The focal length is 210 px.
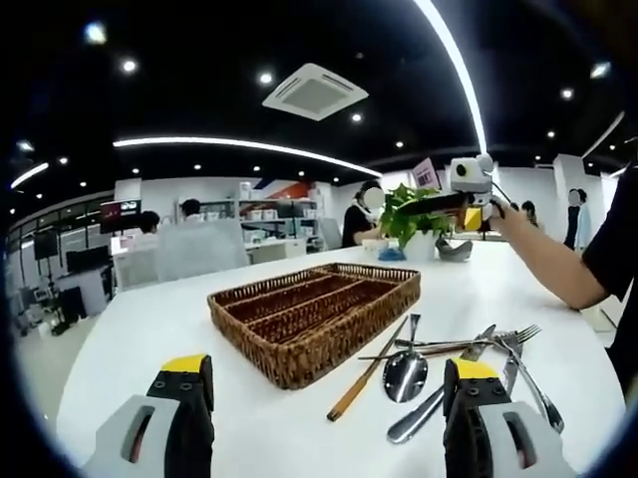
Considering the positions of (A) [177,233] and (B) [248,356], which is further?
(A) [177,233]

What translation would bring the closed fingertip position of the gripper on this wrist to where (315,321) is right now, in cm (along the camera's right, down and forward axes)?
(-1.9, 4.3, 17.9)

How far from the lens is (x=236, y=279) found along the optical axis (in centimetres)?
67.7

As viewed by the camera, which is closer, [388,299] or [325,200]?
[388,299]

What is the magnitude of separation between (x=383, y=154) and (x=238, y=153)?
3.182 metres

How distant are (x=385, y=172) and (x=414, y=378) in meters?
5.712

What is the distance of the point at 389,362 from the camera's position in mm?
203

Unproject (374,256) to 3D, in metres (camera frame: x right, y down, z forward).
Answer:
(0.201, -0.008, 0.948)

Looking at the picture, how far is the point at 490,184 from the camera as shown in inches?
10.75

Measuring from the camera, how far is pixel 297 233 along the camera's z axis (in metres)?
4.005

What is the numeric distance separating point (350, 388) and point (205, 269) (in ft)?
3.031

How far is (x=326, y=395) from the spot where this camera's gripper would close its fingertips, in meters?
0.087

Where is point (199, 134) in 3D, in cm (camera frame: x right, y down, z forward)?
(-209.3, -198.3, 246.3)

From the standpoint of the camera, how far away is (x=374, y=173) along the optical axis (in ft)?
17.072

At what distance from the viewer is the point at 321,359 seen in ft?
0.644

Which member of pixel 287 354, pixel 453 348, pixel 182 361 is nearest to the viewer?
pixel 182 361

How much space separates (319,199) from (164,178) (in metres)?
4.041

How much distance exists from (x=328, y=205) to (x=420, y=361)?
5821 mm

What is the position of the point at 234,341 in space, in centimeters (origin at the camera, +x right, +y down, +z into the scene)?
(-12.5, 10.9, 24.1)

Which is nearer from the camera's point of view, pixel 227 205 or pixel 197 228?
pixel 197 228

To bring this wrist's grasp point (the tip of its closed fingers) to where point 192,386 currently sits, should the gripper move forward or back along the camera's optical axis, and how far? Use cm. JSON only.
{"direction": "back", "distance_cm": 6.1}

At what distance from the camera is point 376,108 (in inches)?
96.35

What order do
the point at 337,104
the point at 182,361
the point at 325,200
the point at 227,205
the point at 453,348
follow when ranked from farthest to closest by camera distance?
the point at 325,200 > the point at 227,205 > the point at 337,104 > the point at 453,348 > the point at 182,361

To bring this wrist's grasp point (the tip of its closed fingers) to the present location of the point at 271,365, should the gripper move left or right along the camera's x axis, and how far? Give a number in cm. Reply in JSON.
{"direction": "left", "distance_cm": 5.3}

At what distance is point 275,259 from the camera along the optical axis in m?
3.006

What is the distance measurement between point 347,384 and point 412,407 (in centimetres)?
6.9

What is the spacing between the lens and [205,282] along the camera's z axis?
65.2 centimetres
